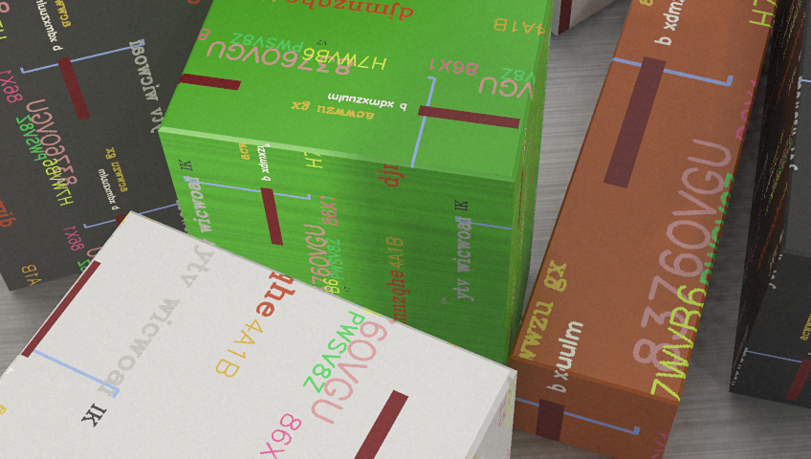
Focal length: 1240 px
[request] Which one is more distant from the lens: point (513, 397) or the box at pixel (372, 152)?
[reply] box at pixel (372, 152)
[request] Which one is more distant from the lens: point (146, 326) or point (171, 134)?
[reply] point (171, 134)
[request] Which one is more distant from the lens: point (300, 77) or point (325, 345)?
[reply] point (300, 77)
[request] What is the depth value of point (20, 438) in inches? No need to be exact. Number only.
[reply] 7
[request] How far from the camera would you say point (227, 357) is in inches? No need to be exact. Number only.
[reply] 7
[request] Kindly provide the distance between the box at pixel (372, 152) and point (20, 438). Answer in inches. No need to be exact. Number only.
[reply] 4
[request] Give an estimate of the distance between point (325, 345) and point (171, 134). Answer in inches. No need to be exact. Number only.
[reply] 4
